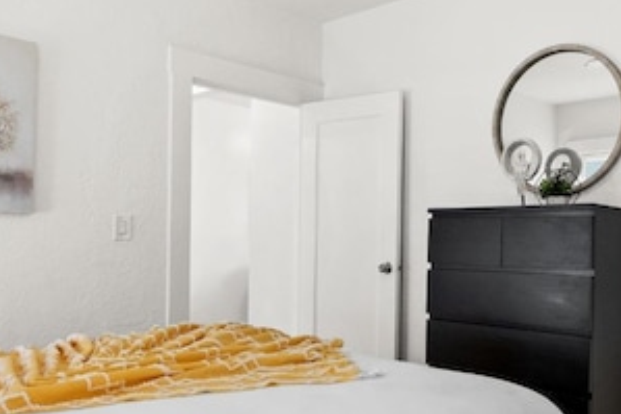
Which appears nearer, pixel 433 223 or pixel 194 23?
pixel 433 223

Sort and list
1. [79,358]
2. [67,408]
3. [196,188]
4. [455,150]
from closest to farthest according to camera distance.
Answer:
[67,408]
[79,358]
[455,150]
[196,188]

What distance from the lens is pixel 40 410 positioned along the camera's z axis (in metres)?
1.43

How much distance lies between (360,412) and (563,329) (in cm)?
139

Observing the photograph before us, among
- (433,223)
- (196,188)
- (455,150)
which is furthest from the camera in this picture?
(196,188)

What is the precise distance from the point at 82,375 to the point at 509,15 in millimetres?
2596

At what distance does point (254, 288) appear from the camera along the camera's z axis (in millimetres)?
4861

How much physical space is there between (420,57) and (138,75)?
1.45 m

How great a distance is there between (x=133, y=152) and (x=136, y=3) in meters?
0.73

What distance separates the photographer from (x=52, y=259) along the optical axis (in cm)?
324

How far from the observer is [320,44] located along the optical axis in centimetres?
432

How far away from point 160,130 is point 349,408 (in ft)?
8.30

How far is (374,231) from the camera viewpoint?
3838 mm

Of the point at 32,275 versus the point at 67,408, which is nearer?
the point at 67,408

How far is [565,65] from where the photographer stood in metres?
3.00

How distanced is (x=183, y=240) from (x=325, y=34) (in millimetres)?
1602

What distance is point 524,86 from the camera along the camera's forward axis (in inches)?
125

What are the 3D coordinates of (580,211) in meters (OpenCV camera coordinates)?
(1.01, 0.01, 2.38)

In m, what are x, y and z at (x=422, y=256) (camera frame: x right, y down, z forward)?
(0.62, 0.27, 3.65)

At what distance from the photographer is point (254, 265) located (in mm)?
4876

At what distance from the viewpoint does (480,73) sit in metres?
3.40

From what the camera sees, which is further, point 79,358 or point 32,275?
point 32,275

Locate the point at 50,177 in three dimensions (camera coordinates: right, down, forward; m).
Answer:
(-1.11, -0.12, 3.26)
